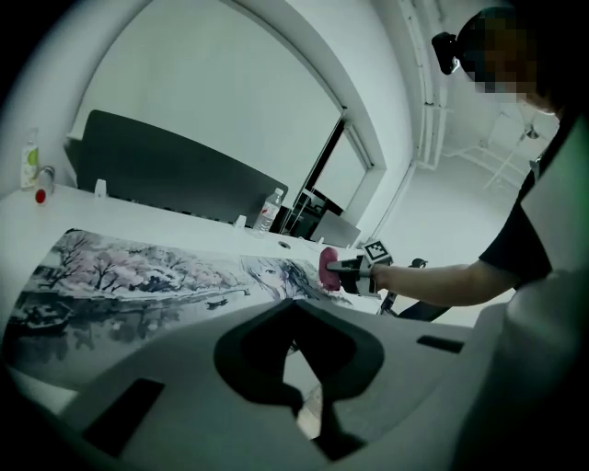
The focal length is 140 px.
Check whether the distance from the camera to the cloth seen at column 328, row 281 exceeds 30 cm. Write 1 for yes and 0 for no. 1
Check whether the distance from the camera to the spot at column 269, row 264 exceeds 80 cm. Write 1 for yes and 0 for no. 0
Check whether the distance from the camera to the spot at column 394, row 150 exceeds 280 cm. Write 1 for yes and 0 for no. 0
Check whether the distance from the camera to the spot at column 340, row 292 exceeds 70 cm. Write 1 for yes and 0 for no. 0
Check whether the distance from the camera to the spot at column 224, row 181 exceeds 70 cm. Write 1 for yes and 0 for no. 0
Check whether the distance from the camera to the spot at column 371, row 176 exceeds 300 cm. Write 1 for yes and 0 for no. 0
